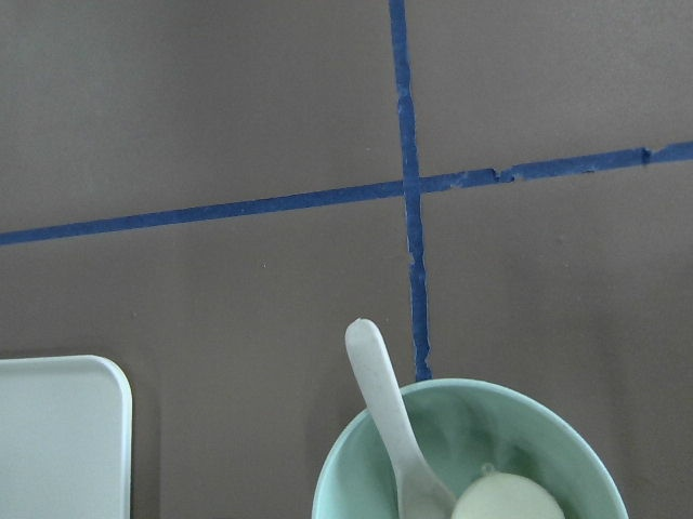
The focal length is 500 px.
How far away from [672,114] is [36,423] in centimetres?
44.9

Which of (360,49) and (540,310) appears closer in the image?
(540,310)

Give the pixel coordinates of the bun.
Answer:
[504, 504]

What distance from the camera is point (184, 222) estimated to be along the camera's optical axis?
13.64 inches

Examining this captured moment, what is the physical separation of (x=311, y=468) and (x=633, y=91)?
0.284m

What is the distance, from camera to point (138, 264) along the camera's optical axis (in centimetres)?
35.2

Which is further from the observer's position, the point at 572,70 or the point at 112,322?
the point at 112,322

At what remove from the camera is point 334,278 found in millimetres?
310

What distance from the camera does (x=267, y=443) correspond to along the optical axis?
12.05 inches

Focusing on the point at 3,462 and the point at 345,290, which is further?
the point at 3,462

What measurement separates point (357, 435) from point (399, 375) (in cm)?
5.7

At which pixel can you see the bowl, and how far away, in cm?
(357,454), 24.7 cm

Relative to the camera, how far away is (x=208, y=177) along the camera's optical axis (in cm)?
34.7

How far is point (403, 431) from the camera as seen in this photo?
242mm

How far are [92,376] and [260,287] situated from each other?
13.6cm

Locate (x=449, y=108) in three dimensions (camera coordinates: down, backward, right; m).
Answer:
(-0.091, -0.306, 0.062)

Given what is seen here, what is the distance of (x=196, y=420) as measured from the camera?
12.65 inches

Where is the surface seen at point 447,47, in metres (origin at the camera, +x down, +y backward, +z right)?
(-0.132, -0.312, 0.062)

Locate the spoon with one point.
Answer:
[380, 389]

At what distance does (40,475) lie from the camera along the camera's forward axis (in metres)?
0.344
